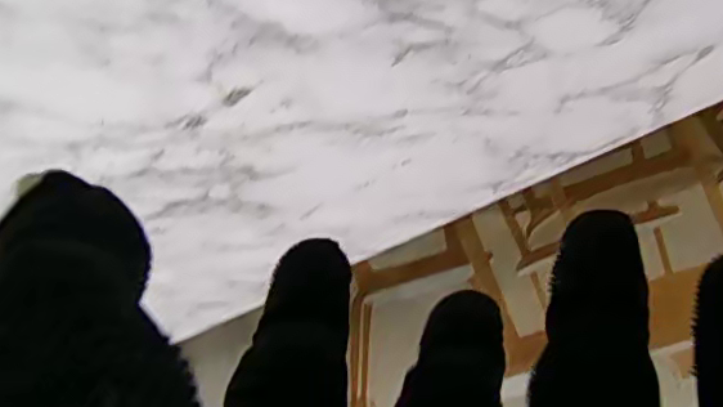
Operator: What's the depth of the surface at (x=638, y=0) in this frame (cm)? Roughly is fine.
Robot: 27 cm
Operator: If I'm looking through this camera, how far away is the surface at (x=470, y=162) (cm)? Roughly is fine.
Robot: 41 cm
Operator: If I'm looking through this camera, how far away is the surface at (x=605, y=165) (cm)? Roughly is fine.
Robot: 64 cm
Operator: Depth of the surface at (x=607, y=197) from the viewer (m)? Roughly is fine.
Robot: 0.64 m
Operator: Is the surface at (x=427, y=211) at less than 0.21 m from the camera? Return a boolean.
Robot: False
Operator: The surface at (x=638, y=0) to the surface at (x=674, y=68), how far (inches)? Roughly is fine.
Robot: 4 in
